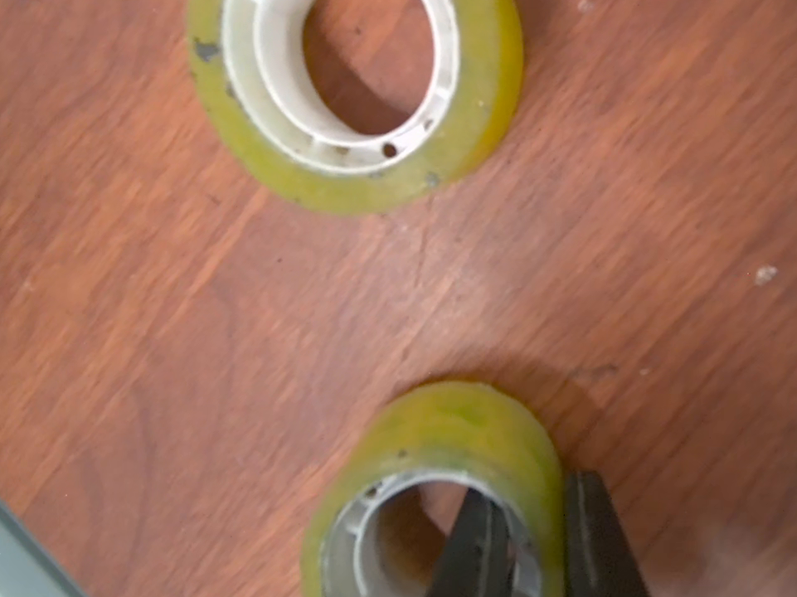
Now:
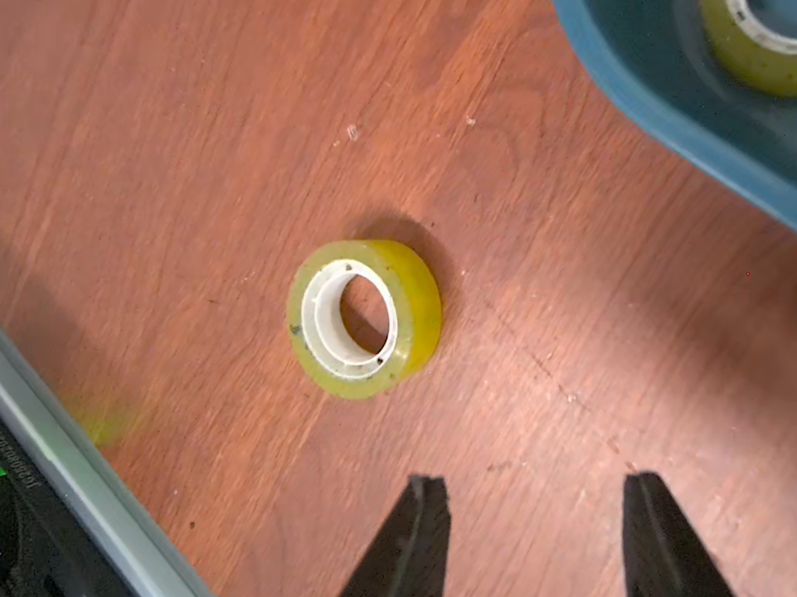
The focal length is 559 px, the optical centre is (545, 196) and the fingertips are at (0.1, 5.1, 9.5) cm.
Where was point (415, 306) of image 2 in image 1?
[496, 39]
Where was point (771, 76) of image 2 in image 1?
out of view
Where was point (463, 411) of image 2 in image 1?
[537, 267]
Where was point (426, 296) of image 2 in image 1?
[507, 33]
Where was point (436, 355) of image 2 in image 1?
[498, 157]
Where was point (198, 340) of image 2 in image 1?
out of view
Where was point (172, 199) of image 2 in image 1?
out of view
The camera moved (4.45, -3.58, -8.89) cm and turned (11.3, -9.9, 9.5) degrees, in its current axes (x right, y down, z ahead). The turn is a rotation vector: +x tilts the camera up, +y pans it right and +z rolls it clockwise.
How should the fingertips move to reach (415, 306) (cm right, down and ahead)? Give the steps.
Same point in image 1: (496, 39)
Lens distortion: small
With the camera's turn undone = (496, 39) rotated by (-11.3, 9.9, -9.5) degrees = (577, 155)
Disparity in x = 577 - 415 = 162 px
Pixels from centre = 577 - 545 = 32 px
Depth = (focal length × move right - pixels from centre × move ahead) / disparity = (559 × 4.45 - 32 × (-8.89)) / 162 = (2487.55 - (-284.48)) / 162 = 2772.03 / 162 = 17.1 cm
Right of the camera ≈ -4.0 cm
Down from the camera ≈ 3.1 cm
Offset = (right, down, depth) - fingertips = (-4.0, 3.1, 17.1) - (0.1, 5.1, 9.5) = (-4.1, -2.0, 7.6) cm
Would closing now pinch that exact spot? no
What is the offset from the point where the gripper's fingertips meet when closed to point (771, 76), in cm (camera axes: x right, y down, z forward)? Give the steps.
Same point in image 1: out of view, so can't triangulate
Depth by eye ≈ 13.5 cm
Right of the camera ≈ 5.5 cm
Down from the camera ≈ -2.7 cm
Offset = (right, down, depth) - fingertips = (5.5, -2.7, 13.5) - (0.1, 5.1, 9.5) = (5.4, -7.8, 4.0) cm
Would closing now pinch that exact spot? no
